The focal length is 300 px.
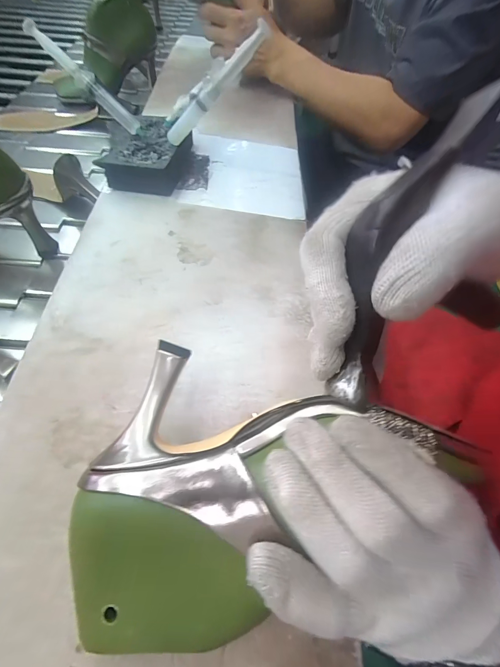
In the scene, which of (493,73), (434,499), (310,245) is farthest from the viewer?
(493,73)

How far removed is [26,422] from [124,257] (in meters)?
0.174

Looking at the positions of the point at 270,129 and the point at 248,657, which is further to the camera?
the point at 270,129

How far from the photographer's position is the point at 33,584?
0.555ft

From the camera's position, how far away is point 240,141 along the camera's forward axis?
17.77 inches

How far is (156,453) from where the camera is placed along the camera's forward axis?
165mm

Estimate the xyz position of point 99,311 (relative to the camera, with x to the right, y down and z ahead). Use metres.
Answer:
(-0.135, -0.020, 0.272)

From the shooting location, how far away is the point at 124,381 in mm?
239

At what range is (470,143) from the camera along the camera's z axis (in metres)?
1.093

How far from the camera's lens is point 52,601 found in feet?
0.546

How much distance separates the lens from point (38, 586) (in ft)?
0.555

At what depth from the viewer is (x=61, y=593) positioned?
0.168 metres

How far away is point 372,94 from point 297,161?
8.03 inches

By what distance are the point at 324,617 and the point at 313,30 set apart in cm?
108.3

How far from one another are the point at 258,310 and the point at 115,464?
6.89 inches

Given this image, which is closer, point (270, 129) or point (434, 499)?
point (434, 499)

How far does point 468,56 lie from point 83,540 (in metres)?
0.721

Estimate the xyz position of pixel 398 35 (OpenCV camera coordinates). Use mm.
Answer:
(266, -533, 541)

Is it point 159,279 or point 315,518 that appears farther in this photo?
point 159,279

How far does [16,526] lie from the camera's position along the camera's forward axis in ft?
0.599

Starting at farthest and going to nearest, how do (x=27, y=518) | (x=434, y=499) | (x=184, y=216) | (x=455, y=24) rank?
(x=455, y=24) → (x=184, y=216) → (x=27, y=518) → (x=434, y=499)

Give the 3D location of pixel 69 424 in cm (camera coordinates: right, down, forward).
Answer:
(-13.0, 6.6, 21.7)

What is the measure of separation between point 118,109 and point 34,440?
38.3 cm
